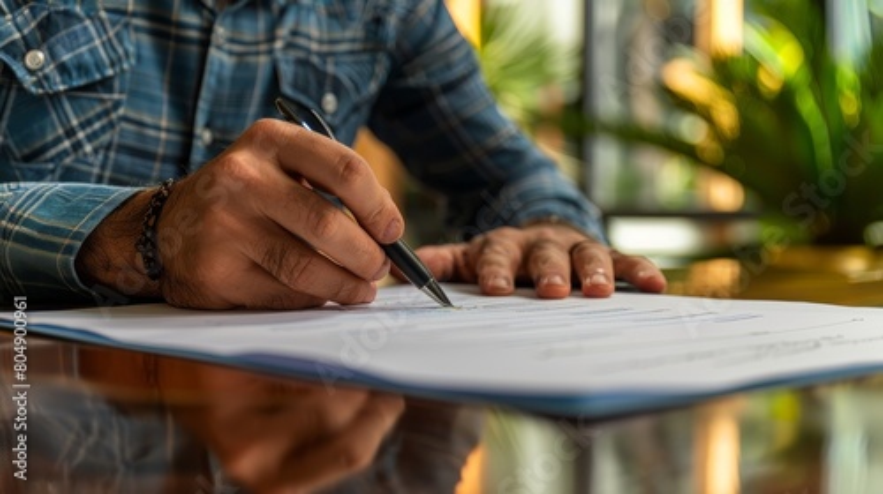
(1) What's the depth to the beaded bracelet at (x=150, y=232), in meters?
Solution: 0.840 m
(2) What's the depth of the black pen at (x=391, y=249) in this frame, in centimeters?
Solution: 81.7 cm
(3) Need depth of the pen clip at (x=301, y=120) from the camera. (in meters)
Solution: 0.828 m
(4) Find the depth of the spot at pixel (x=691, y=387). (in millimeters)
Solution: 588 mm
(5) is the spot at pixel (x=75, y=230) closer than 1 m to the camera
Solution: yes
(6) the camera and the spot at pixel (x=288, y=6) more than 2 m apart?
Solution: no
